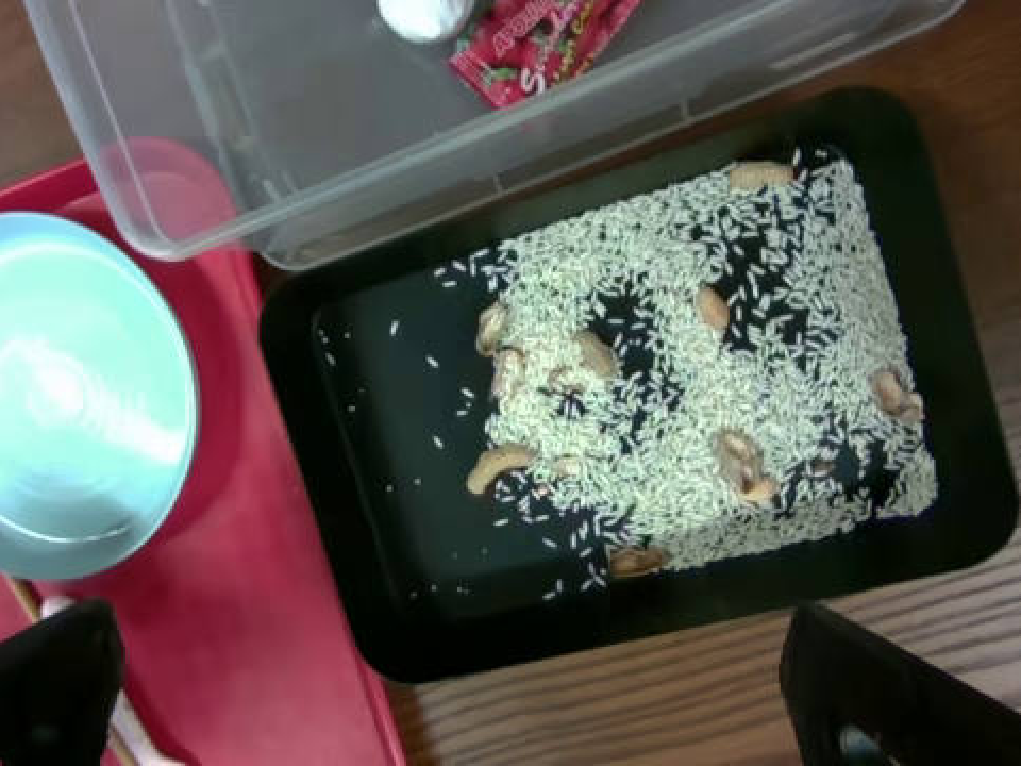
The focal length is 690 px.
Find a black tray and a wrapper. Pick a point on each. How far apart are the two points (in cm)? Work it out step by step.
Black tray: pixel (968, 511), depth ≈ 26.6 cm
Wrapper: pixel (543, 39), depth ≈ 28.9 cm
Difference across the image ≈ 25.3 cm
Depth difference = 28.9 − 26.6 = 2.3 cm
Distance = √(difference across the image² + depth difference²) = √(25.3² + 2.3²) = 25.4 cm
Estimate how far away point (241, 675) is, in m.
0.357
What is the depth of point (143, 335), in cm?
34.3
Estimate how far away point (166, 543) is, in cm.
35.9
